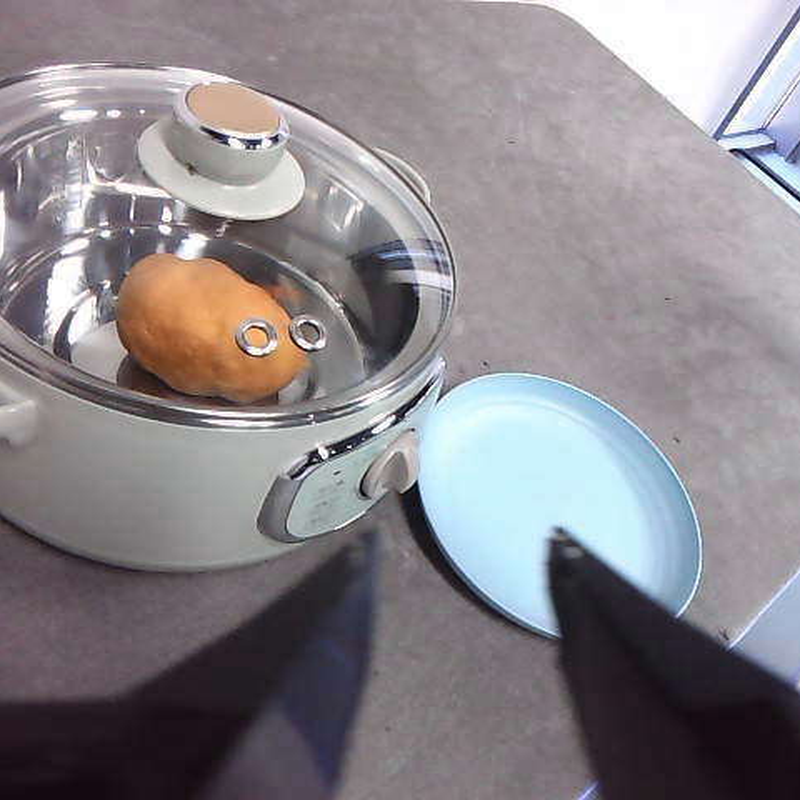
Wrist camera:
Width of the orange-brown potato please. -> The orange-brown potato: about 2.5 inches.
How long do you think the orange-brown potato is? -> Probably 3.5 inches.
Which one is closer to the lens, the steamer or the orange-brown potato, in this image? -> Should be the steamer.
